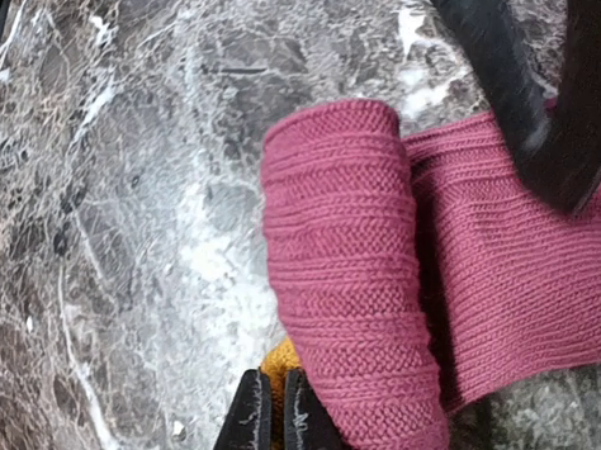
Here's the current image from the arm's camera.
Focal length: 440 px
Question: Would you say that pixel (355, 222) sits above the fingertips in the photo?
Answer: Yes.

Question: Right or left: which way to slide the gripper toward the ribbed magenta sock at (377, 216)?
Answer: Right.

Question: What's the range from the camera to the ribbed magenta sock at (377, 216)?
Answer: 76 millimeters.

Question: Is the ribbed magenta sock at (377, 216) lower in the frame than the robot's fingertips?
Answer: No.

